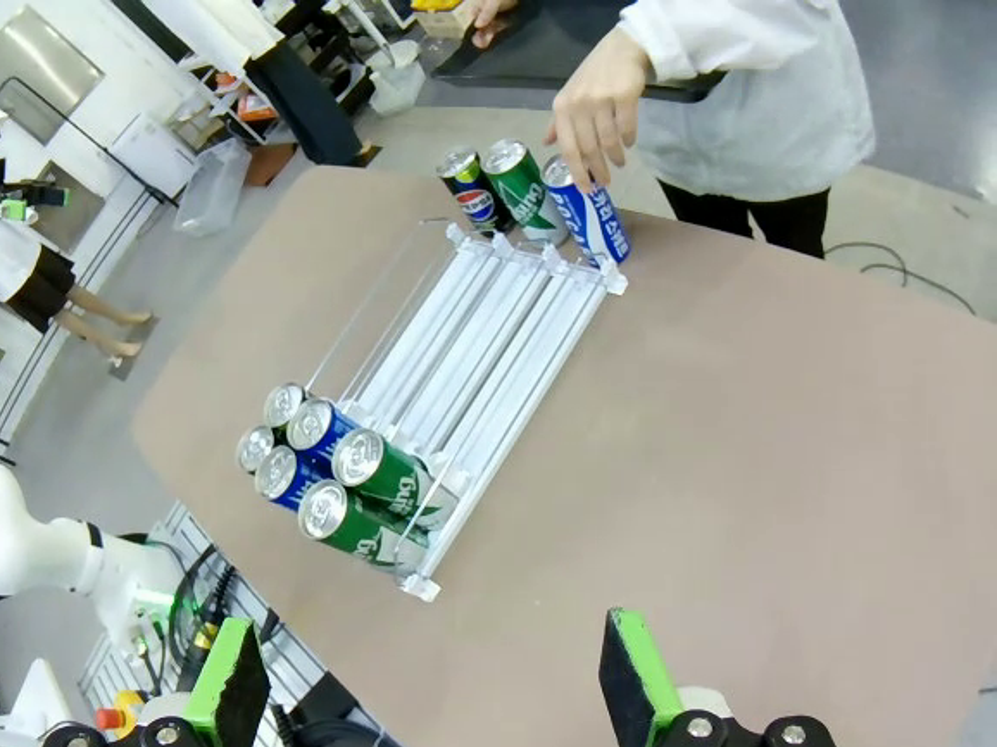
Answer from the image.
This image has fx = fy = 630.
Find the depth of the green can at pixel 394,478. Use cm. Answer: about 51.8 centimetres
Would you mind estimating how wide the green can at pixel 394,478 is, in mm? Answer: about 48 millimetres
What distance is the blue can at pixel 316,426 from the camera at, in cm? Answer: about 55.5 centimetres
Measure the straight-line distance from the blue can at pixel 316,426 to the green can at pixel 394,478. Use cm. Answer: about 9.2 centimetres
